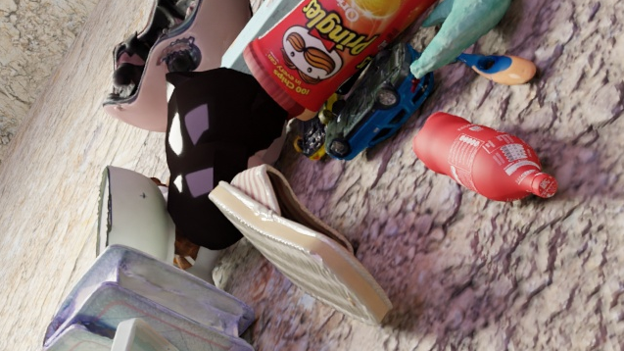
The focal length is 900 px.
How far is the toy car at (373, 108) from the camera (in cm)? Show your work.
Opposite edges: (420, 54), (326, 153)
True span ≈ 11.3 cm
Span in pixels = √((420 − 326)² + (153 − 54)²) = 137 px
Depth = focal length × true span / span in pixels = 900 × 11.3 / 137 = 74.2 cm
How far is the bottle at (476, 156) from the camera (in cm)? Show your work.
Opposite edges: (420, 128), (555, 193)
True span ≈ 9.5 cm
Span in pixels = √((555 − 420)² + (193 − 128)²) = 150 px
Depth = focal length × true span / span in pixels = 900 × 9.5 / 150 = 57.0 cm
